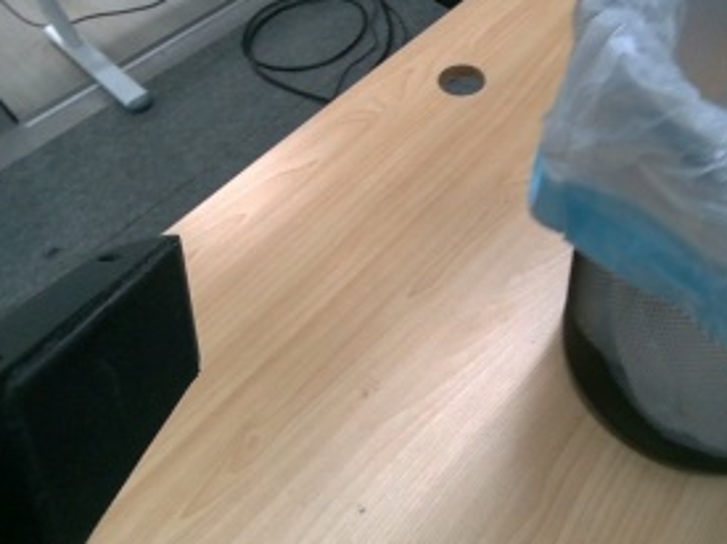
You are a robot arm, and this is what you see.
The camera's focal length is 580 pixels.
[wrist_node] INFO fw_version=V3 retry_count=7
Q1. Depth of the point at <580, 133> from the viewer (centimeters)? A rough figure will do.
A1. around 19cm

Q2. I need to know which is nearer the camera, the point at <6, 25> or the bag at <723, 149>.
A2. the bag at <723, 149>

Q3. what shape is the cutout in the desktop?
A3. The cutout is round.

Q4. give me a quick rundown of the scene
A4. A light wood-grain desk fills most of the view, with a mesh bin holding a clear and blue plastic liner on the right and a black boxy object at the lower left. Beyond the desk there's grey carpet with a coil of black cable and a metal leg with a foot.

Q5. How far away does the point at <204, 262> sit from the point where this was shot (centimeters)? A rough figure will do.
A5. around 51cm

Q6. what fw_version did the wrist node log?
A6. The wrist node logged fw_version V3.

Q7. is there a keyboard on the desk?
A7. No, no keyboard in view.

